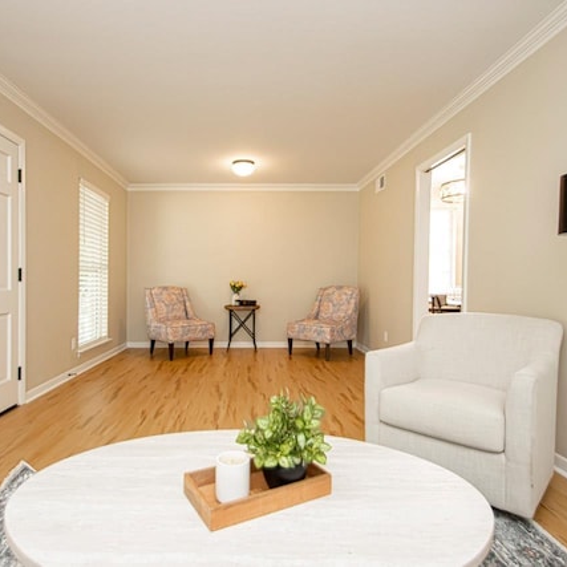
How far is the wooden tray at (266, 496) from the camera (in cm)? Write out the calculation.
Opposite edges: (190, 504), (329, 472)
True span ≈ 37.6 cm
Apparent span = √((329 − 190)² + (504 − 472)²) = 143 px
Focal length ≈ 410 px
Depth = focal length × true span / apparent span = 410 × 37.6 / 143 = 107.8 cm
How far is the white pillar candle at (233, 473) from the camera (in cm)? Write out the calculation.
Opposite edges: (233, 450), (233, 502)
True span ≈ 13.7 cm
Apparent span = 502 − 450 = 52 px
Depth = focal length × true span / apparent span = 410 × 13.7 / 52 = 108.0 cm
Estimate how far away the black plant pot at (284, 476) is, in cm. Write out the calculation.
Opposite edges: (264, 478), (307, 471)
True span ≈ 12.1 cm
Apparent span = √((307 − 264)² + (478 − 471)²) = 44 px
Depth = focal length × true span / apparent span = 410 × 12.1 / 44 = 112.8 cm
